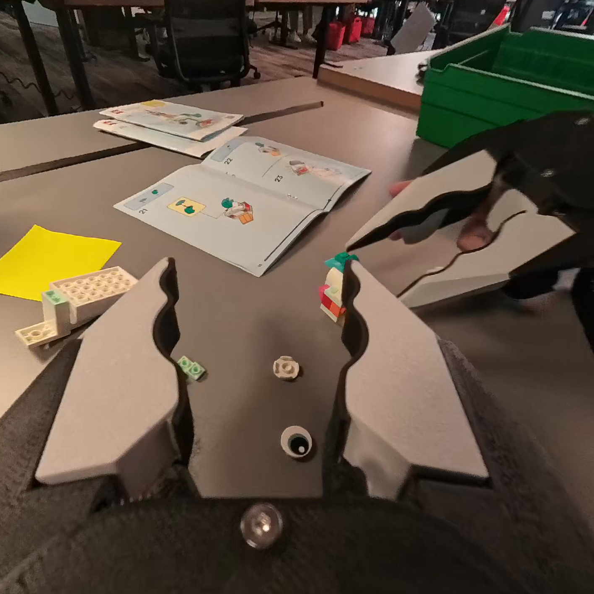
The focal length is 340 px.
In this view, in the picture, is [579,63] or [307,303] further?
[579,63]

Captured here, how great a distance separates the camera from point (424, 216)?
225 mm

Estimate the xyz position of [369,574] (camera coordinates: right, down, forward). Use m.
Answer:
(0.009, 0.037, 0.047)

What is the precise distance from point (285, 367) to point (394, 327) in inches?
4.67

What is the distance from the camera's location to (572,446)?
7.83 inches

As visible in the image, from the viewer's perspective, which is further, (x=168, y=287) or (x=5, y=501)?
(x=168, y=287)

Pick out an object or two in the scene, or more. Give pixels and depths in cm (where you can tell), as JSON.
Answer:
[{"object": "build", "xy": [331, 295], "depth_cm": 22.3}, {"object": "white brick assembly", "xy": [81, 298], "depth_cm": 19.7}, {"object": "yellow paper", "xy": [45, 263], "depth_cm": 24.3}, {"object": "green bin", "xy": [515, 84], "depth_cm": 40.7}, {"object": "open instruction booklet", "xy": [246, 202], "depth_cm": 32.8}, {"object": "small green plate", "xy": [192, 367]}]

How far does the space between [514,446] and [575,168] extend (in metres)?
0.200

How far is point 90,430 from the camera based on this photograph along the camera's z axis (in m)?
0.063

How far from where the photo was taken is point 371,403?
76mm

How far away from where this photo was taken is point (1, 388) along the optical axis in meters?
0.170

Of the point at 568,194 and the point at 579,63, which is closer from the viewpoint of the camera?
the point at 568,194

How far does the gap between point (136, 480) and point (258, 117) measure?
0.582 m

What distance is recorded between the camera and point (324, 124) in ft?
1.790

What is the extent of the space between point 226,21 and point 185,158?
198.3cm

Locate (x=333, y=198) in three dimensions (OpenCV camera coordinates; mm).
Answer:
(35, -103, 356)

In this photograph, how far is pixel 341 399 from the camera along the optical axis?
0.079m

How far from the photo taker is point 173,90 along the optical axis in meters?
2.839
